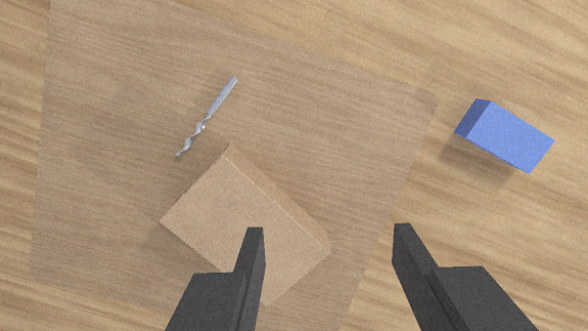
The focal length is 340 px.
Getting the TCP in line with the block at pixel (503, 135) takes 11.9 cm to the right and 3.5 cm up.
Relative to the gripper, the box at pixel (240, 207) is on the left.
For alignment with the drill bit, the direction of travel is left.
